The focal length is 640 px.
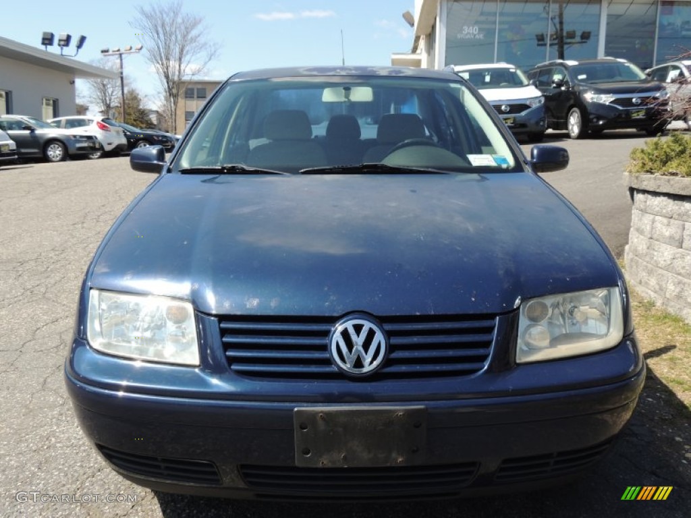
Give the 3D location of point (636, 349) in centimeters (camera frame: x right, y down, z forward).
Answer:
(94, 29, 206)

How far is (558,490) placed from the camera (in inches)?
96.1

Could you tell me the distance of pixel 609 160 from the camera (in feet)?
33.8

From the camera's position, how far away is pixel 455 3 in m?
22.2

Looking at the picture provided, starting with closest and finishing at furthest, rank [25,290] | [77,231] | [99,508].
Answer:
[99,508], [25,290], [77,231]

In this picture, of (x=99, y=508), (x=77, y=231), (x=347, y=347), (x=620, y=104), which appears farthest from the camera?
(x=620, y=104)

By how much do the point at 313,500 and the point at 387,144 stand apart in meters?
1.88

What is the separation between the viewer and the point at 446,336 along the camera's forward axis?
1.87 metres

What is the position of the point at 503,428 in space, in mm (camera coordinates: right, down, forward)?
(452, 485, 1826)

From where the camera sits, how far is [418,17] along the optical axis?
27672mm

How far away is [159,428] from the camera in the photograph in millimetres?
1843

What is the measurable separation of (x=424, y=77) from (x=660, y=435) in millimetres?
2183

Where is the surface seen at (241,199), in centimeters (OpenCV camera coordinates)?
(-41, -24, 254)

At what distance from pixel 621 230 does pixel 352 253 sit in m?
4.91

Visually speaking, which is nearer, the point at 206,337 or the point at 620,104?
the point at 206,337

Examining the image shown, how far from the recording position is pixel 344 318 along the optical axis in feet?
6.10

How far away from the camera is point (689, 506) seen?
2318 millimetres

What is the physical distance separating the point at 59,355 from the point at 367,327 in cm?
257

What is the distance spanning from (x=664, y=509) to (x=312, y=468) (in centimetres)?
137

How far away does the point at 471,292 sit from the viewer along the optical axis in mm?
1917

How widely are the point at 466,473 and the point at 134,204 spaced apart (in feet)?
5.44

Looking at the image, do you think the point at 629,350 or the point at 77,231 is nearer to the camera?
the point at 629,350

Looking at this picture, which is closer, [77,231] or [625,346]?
[625,346]
